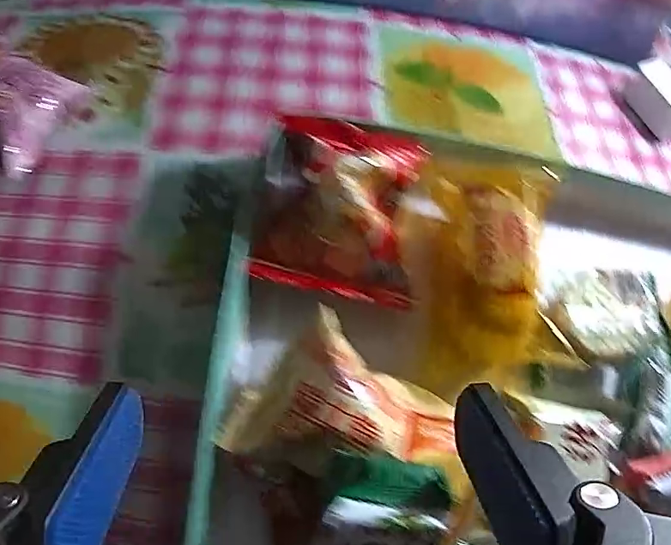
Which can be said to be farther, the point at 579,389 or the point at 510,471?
the point at 579,389

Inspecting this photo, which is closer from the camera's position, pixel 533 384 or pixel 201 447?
pixel 201 447

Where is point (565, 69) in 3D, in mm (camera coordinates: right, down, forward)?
(170, -145, 338)

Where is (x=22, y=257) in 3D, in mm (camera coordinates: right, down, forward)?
(-153, -6, 227)

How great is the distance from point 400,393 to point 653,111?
0.285 m

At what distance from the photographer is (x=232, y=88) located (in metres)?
0.285

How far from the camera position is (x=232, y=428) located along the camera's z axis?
0.187m

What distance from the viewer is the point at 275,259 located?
0.726 feet

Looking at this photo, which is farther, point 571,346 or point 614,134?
point 614,134

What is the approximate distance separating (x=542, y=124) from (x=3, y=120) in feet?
1.029

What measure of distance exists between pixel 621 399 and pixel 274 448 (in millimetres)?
170

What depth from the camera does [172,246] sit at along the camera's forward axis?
0.791 feet

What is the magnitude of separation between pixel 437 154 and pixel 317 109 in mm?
77

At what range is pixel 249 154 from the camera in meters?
0.267

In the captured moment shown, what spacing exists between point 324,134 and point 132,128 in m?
0.111

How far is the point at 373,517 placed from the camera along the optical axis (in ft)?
0.501

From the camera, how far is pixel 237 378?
214mm

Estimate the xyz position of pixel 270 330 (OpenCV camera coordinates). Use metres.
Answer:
(-0.028, 0.025, 0.229)

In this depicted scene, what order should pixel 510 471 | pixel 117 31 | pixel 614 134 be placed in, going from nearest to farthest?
pixel 510 471, pixel 117 31, pixel 614 134

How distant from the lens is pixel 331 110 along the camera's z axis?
28.7 cm

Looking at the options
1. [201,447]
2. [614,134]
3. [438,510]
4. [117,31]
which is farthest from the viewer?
[614,134]

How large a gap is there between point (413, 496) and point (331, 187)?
0.399 ft

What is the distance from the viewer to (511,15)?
33.1 cm
